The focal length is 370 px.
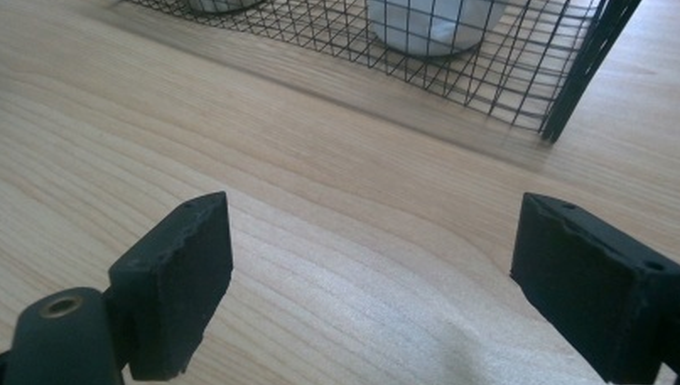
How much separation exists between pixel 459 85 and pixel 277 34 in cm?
13.7

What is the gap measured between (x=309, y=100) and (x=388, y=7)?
0.074 meters

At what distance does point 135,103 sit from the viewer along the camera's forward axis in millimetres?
235

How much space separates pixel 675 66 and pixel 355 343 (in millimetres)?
239

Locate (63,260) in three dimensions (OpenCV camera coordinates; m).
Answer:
(-0.130, 0.032, 0.171)

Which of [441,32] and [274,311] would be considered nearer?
[274,311]

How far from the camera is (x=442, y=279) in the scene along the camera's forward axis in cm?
15.1

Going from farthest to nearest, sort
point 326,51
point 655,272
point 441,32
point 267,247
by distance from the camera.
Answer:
1. point 326,51
2. point 441,32
3. point 267,247
4. point 655,272

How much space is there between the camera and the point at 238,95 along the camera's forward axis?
23.0 centimetres

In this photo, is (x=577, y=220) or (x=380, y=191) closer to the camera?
(x=577, y=220)

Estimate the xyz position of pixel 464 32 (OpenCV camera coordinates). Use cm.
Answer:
(7.5, -9.5, 21.8)

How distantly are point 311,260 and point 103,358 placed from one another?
0.115m

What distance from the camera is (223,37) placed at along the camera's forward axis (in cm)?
27.1

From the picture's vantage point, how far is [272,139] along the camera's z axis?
0.672ft

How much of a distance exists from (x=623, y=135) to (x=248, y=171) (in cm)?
19.2

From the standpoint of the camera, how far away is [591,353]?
0.073m

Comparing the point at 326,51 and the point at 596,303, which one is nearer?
the point at 596,303

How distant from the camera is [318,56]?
24.6cm

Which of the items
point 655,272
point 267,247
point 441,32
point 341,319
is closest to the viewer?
point 655,272

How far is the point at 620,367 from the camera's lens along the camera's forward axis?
6.7cm

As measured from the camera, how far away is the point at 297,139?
8.00 inches

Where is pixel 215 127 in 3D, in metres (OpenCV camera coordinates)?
(-0.073, -0.038, 0.214)

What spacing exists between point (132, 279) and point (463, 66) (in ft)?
0.717
